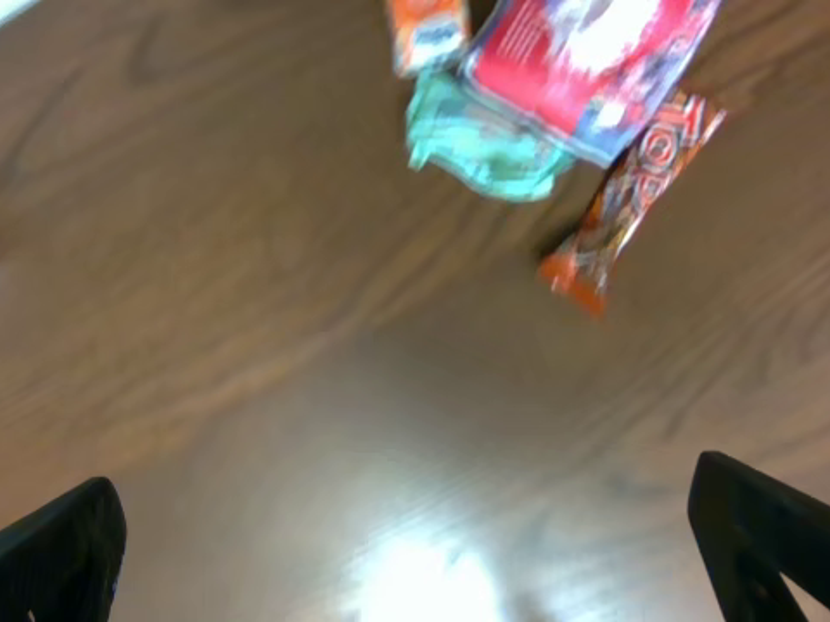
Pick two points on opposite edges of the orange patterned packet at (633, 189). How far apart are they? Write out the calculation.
True size ≈ 16.4 cm
Opposite edges: (567, 295), (692, 96)
Size in the image = √((692 − 567)² + (295 − 96)²) = 235 px
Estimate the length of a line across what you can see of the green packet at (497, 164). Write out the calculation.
True size ≈ 11.3 cm
Opposite edges: (408, 107), (546, 195)
Size in the image = √((546 − 408)² + (195 − 107)²) = 164 px
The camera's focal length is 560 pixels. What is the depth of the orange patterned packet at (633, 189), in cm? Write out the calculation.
Depth = focal length × true size ÷ size in the image = 560 × 16.4 ÷ 235 = 39.1 cm
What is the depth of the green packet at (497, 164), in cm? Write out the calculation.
Depth = focal length × true size ÷ size in the image = 560 × 11.3 ÷ 164 = 38.6 cm
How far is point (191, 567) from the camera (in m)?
0.429
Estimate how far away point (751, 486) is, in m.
0.079
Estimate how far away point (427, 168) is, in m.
0.417
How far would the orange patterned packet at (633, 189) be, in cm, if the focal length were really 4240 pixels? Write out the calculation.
Depth = focal length × true size ÷ size in the image = 4240 × 16.4 ÷ 235 = 295.9 cm
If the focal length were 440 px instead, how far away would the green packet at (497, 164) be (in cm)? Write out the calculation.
Depth = focal length × true size ÷ size in the image = 440 × 11.3 ÷ 164 = 30.3 cm
